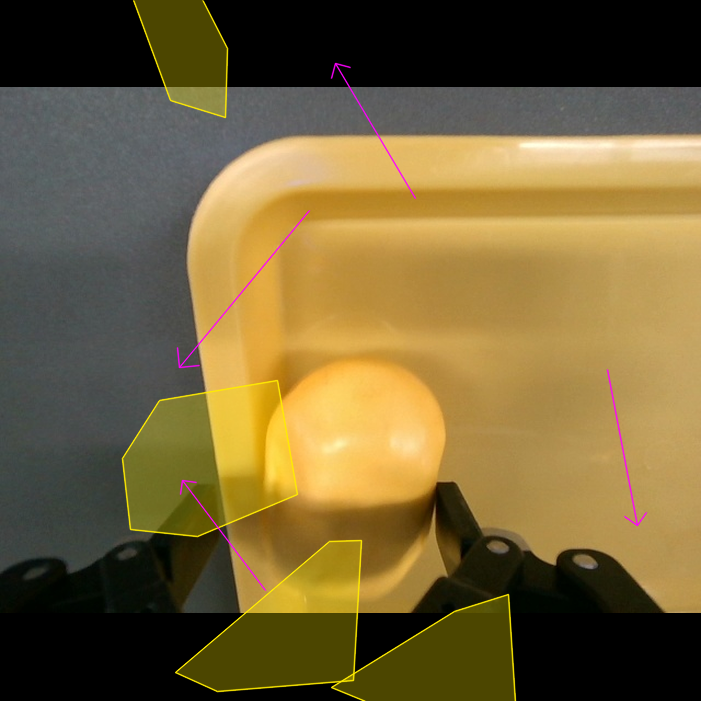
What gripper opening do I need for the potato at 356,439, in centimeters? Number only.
5.7

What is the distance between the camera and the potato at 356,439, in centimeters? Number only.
12.6

